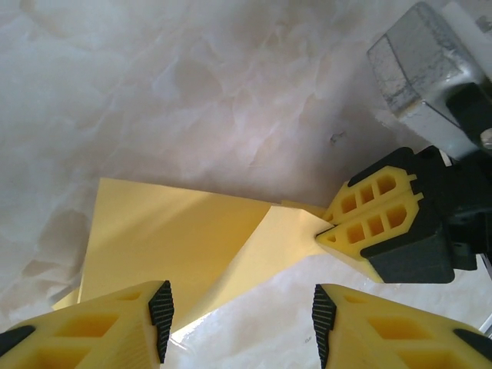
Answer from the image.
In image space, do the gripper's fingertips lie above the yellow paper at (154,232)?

no

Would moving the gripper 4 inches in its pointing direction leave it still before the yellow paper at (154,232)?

no

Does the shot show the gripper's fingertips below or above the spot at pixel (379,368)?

above

